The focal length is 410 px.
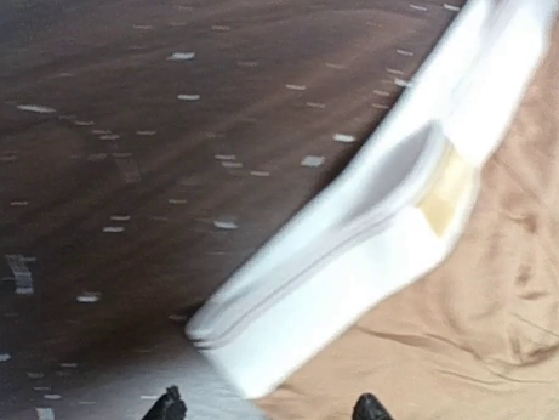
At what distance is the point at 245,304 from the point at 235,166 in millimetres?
54

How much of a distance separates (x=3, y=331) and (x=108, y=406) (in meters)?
0.050

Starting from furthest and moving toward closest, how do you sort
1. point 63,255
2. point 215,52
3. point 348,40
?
point 348,40, point 215,52, point 63,255

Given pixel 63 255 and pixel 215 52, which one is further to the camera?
pixel 215 52

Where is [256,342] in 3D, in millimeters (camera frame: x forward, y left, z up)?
(157, 9, -53)

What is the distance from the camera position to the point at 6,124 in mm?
130

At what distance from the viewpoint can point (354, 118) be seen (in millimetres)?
178

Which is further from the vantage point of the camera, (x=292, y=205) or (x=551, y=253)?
(x=551, y=253)

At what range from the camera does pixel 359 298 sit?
0.169 m

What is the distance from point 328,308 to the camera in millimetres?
166

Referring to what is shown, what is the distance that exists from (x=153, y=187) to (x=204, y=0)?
8.4cm

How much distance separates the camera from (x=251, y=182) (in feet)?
0.526

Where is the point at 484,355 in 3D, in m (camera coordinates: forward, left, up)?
(0.196, -0.113, -0.080)

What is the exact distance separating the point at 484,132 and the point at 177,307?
0.586 feet

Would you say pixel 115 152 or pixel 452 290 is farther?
pixel 452 290

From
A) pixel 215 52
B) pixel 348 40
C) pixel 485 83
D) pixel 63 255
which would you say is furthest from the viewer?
pixel 485 83

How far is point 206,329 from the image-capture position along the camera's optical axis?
15.1cm

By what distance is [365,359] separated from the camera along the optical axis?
0.172 metres

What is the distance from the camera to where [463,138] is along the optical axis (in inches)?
7.68

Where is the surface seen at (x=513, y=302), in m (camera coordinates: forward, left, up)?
(0.204, -0.134, -0.053)

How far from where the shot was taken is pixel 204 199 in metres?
0.154

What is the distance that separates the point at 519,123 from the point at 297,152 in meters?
0.149

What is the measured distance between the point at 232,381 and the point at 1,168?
12.3 centimetres
